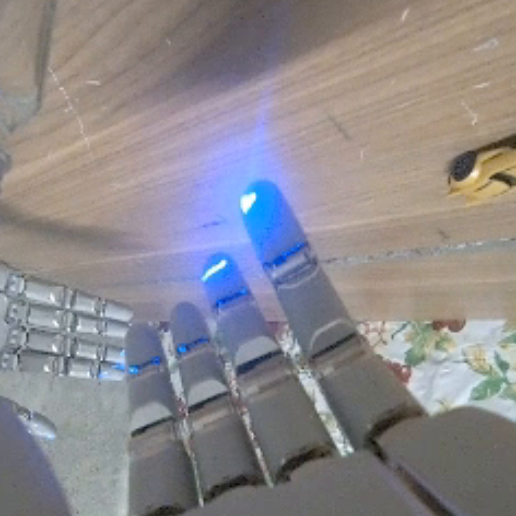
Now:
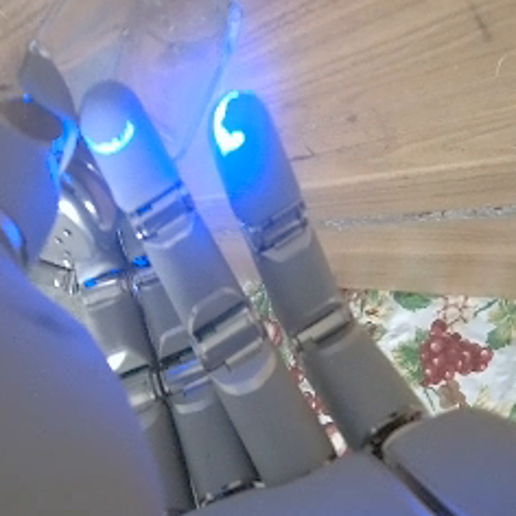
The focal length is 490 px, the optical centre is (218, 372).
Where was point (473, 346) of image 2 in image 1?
[394, 365]
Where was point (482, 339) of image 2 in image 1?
[401, 359]
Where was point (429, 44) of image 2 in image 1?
[303, 142]
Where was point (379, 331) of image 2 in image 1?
hidden
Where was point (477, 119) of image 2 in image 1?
[355, 190]
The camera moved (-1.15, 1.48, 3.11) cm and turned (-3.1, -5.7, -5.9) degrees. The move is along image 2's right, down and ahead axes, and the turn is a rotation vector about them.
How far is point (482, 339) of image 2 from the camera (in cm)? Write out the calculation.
Same point in image 1: (401, 359)
Lens distortion: small
Corrected for the turn = (401, 359) rotated by (3.1, 5.7, 5.9) degrees = (461, 354)
Shift in x = 461 - 482 = -21 px
Pixels from centre = 461 - 218 = 243 px
Depth = (focal length × move right - pixels from centre × move ahead) / shift = (490 × (-1.15) - 243 × 3.11) / (-21) = (-563.5 - 755.73) / (-21) = -1319.23 / (-21) = 62.8 cm
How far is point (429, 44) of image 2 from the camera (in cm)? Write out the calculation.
Same point in image 1: (303, 142)
Lens distortion: small, but non-square pixels can throw off triangulation
Depth ≈ 22.4 cm
